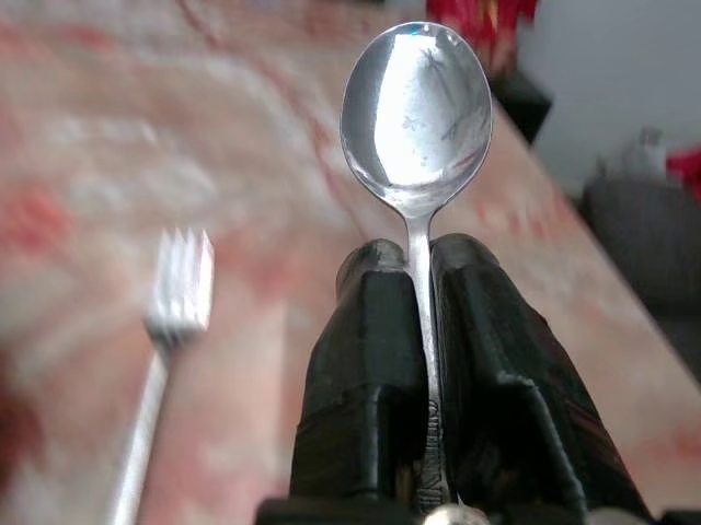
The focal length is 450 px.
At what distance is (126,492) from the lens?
0.14m

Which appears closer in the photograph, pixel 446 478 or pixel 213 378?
pixel 446 478

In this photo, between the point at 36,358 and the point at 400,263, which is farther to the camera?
the point at 36,358

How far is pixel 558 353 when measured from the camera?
68mm

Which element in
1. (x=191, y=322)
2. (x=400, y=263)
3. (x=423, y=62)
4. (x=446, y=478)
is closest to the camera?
(x=446, y=478)

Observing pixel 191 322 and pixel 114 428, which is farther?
pixel 191 322

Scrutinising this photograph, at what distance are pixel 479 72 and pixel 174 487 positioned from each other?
0.16m

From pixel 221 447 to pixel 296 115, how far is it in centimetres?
27.9

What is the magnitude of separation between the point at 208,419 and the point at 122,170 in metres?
0.18

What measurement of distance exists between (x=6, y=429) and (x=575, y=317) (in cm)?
26.1

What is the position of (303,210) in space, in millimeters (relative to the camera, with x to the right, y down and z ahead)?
(-29, -31, 268)

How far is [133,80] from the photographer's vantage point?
0.35 m

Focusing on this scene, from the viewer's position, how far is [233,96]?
36.6 centimetres

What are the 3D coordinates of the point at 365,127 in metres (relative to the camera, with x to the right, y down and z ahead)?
(0.004, -0.037, 0.121)

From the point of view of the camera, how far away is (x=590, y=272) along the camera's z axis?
0.919 ft

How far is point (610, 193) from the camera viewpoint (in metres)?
0.85

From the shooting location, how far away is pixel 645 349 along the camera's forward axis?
24.0cm

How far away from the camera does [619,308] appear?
260mm

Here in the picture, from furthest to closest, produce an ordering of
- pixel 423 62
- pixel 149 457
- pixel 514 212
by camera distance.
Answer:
pixel 514 212 → pixel 149 457 → pixel 423 62

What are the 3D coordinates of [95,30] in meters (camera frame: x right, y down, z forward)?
(-0.248, -0.225, 0.421)

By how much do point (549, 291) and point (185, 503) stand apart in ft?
0.70

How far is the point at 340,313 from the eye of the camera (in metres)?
0.07

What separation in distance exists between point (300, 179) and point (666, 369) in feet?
0.78
